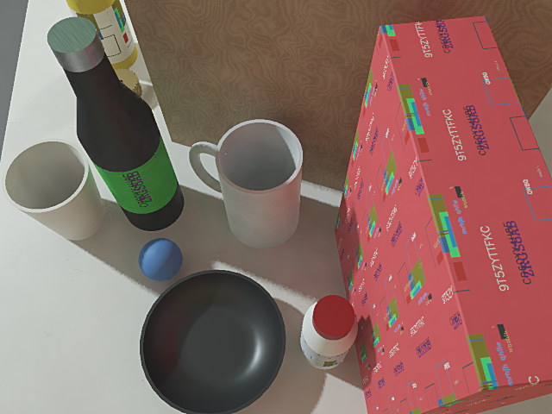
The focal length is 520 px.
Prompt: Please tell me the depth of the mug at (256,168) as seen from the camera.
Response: 0.497 meters

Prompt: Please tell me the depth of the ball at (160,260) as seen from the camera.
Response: 0.457 meters

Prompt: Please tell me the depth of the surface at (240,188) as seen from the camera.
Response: 0.403 meters

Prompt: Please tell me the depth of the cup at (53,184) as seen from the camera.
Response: 0.499 meters

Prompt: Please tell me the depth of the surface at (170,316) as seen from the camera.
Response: 0.461 meters

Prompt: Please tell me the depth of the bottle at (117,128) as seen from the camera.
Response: 0.374 meters

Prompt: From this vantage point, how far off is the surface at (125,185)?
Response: 0.429 meters

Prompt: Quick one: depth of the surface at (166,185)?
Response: 0.460 meters

